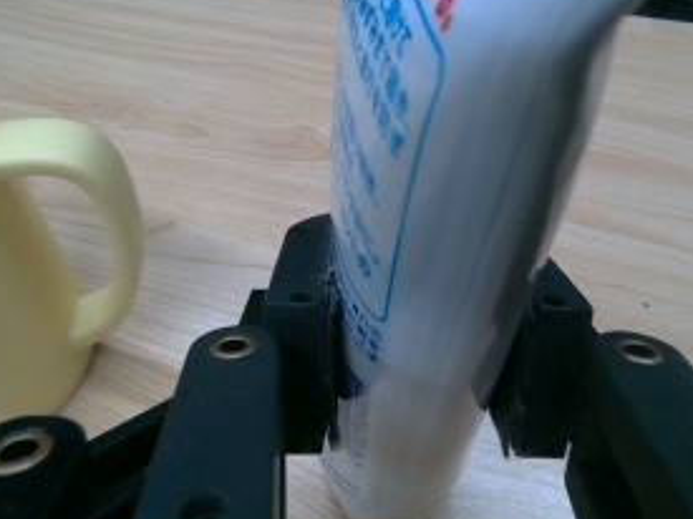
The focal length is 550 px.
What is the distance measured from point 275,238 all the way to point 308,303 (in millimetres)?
148

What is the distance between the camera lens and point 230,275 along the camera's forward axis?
212 mm

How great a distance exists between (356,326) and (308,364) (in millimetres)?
10

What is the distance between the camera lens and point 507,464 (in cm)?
15.8

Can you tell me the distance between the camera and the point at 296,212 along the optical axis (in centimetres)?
23.1

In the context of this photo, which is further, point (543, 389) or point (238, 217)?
point (238, 217)

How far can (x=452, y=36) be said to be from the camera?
46mm

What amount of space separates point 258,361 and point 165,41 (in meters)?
0.319

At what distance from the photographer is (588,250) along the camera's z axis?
20.6cm

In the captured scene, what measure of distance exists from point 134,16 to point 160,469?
0.375 m

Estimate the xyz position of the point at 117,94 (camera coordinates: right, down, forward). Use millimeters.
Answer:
(-126, -91, 300)

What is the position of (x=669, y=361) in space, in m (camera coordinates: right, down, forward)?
(0.042, 0.013, 0.070)

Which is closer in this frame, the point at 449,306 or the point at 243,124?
the point at 449,306

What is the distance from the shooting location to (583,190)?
8.92 inches

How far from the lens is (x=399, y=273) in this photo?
0.211ft

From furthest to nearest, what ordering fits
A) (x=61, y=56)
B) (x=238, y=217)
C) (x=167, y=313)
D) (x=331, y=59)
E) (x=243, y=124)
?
(x=61, y=56) > (x=331, y=59) > (x=243, y=124) > (x=238, y=217) > (x=167, y=313)

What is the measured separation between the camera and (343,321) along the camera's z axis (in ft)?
0.260

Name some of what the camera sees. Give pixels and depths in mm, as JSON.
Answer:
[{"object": "white tube", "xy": [444, 195], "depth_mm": 55}]
